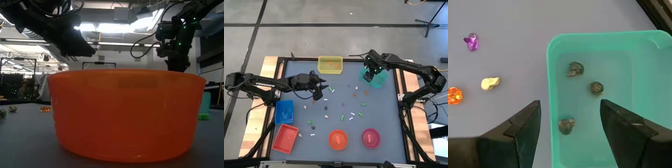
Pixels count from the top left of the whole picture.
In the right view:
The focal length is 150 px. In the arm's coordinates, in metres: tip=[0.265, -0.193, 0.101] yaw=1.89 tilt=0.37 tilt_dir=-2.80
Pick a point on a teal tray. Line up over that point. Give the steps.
Teal tray: pixel (666, 84)
Going straight down, the gripper lands at: (563, 98)
Gap right in the picture ~ 0.103 m
Gap up in the picture ~ 0.019 m
Picture right, in the arm's axes = (cos(yaw), sin(yaw)) = (cos(1.89), sin(1.89)) = (-0.314, 0.949)
Picture up, in the arm's axes = (-sin(yaw), cos(yaw)) = (-0.949, -0.314)
Move = gap right * picture right + gap up * picture up = 0.103 * (-0.314, 0.949) + 0.019 * (-0.949, -0.314) = (-0.050, 0.092) m
New position = tip + move = (0.265, -0.193) + (-0.050, 0.092) = (0.215, -0.101) m
Distance to move = sqrt((-0.050)**2 + 0.092**2) = 0.105 m
Lined up to begin with (within 0.02 m)? 0.105 >= 0.02, so no
